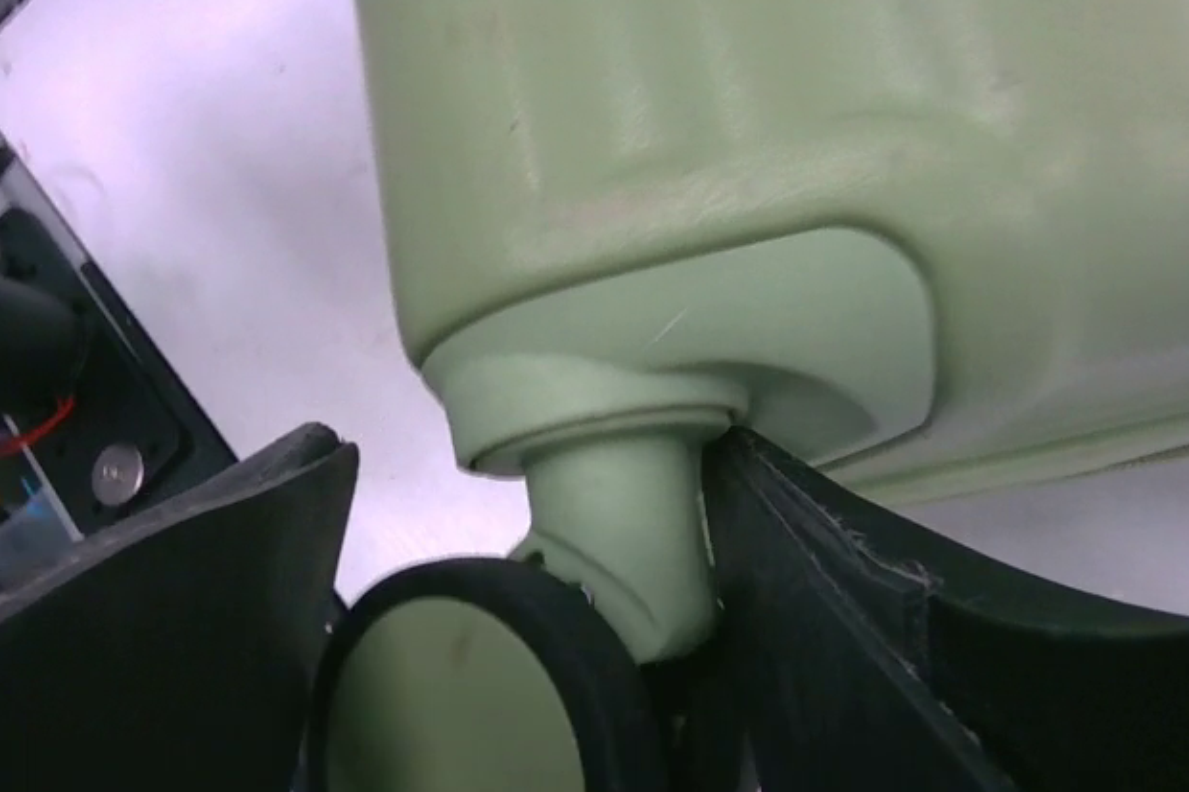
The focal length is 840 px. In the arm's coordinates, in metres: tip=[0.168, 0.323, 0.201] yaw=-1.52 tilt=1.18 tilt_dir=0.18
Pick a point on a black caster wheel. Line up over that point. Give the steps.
Black caster wheel: at (474, 697)
Going straight down, the gripper lands at: (525, 442)
Offset right in the picture ≈ 0.006 m, after correcting for the viewing angle (in raw pixels, the point is left of the landing spot)
Offset up in the picture ≈ -0.038 m
Picture right, in the arm's axes = (cos(yaw), sin(yaw)) = (cos(-1.52), sin(-1.52)) = (0.051, -0.999)
Picture up, in the arm's axes = (-sin(yaw), cos(yaw)) = (0.999, 0.051)
Move = offset right · picture right + offset up · picture up = 0.006 · (0.051, -0.999) + (-0.038) · (0.999, 0.051) = (-0.038, -0.008) m
Target = tip + move = (0.168, 0.323) + (-0.038, -0.008) = (0.130, 0.315) m
Distance to move = √((-0.038)² + (-0.008)²) = 0.039 m
Already lined up (within 0.02 m)? 0.039 ≥ 0.02, so no
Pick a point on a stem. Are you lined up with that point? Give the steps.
Stem: at (628, 534)
Going straight down, the gripper lands at: (525, 442)
Offset right in the picture ≈ 0.023 m
Offset up in the picture ≈ -0.018 m
Picture right, in the arm's axes = (cos(yaw), sin(yaw)) = (cos(-1.52), sin(-1.52)) = (0.051, -0.999)
Picture up, in the arm's axes = (-sin(yaw), cos(yaw)) = (0.999, 0.051)
Move = offset right · picture right + offset up · picture up = 0.023 · (0.051, -0.999) + (-0.018) · (0.999, 0.051) = (-0.017, -0.024) m
Target = tip + move = (0.168, 0.323) + (-0.017, -0.024) = (0.151, 0.299) m
Distance to move = √((-0.017)² + (-0.024)²) = 0.029 m
Lined up (within 0.02 m)? 0.029 ≥ 0.02, so no
